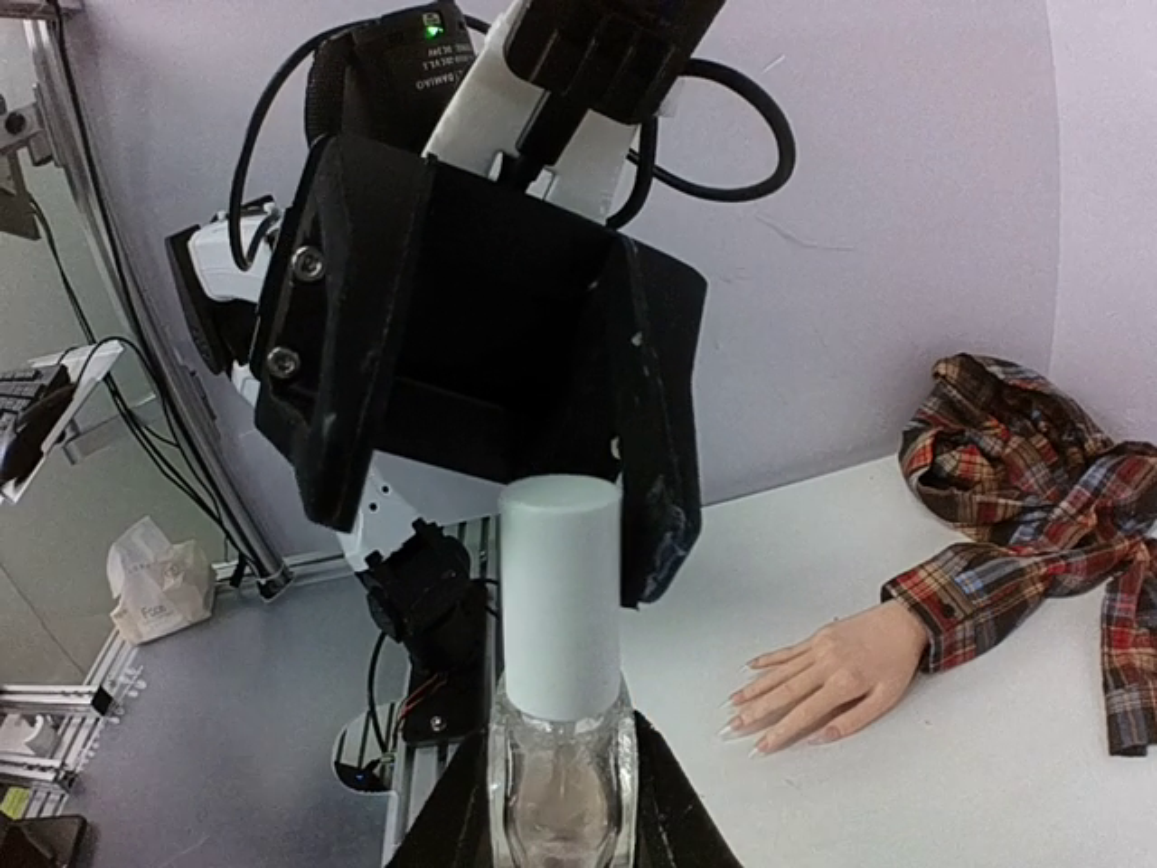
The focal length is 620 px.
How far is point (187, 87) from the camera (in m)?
0.461
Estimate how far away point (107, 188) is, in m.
0.493
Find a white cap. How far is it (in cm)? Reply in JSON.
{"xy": [561, 519], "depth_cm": 7.4}
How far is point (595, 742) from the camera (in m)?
0.077
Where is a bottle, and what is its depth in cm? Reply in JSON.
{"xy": [564, 749], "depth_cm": 7.6}
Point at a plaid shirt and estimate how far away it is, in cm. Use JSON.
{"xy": [1002, 456], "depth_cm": 53.6}
